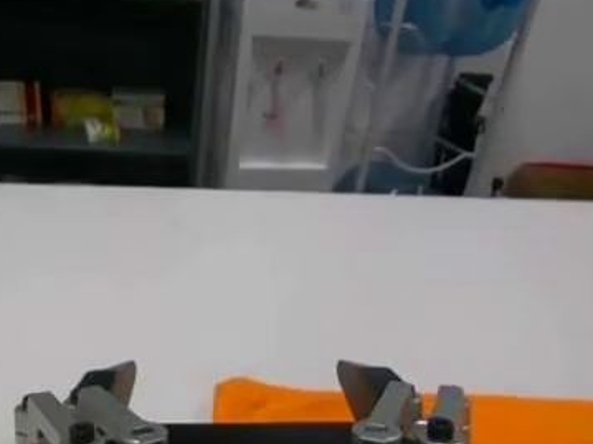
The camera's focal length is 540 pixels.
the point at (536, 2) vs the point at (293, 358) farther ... the point at (536, 2)
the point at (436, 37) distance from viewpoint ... 1.37 meters
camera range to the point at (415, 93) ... 1.84 meters
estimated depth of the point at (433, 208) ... 0.50 meters
